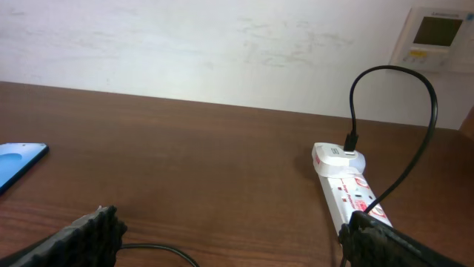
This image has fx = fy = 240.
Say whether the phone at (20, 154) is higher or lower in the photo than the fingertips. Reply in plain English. The phone at (20, 154) is higher in the photo.
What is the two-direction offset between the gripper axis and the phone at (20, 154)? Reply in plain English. The alignment correction needed for the phone at (20, 154) in gripper coordinates is 13.1 inches left and 4.4 inches down.
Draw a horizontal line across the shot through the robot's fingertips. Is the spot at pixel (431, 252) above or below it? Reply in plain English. In the shot, the spot at pixel (431, 252) is below the robot's fingertips.
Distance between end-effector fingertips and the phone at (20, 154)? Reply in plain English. The straight-line distance between the gripper tips and the phone at (20, 154) is 16.9 inches.
